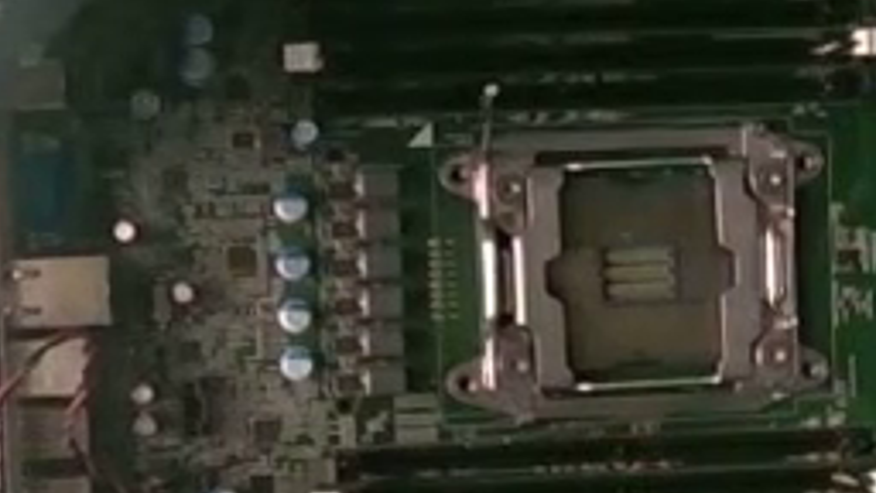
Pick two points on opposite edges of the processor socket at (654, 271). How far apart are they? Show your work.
Actual size ≈ 8.4 cm
Endpoints: (480, 278), (795, 267)
Size in pixels = sqrt((795 - 480)^2 + (278 - 267)^2) = 315 px
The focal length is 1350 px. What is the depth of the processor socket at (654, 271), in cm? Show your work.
Distance = focal length * actual size / size in pixels = 1350 * 8.4 / 315 = 36.0 cm
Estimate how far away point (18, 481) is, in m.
0.331
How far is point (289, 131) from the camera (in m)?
0.355
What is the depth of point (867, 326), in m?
0.364
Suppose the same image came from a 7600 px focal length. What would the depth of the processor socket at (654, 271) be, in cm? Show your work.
Distance = focal length * actual size / size in pixels = 7600 * 8.4 / 315 = 202.7 cm
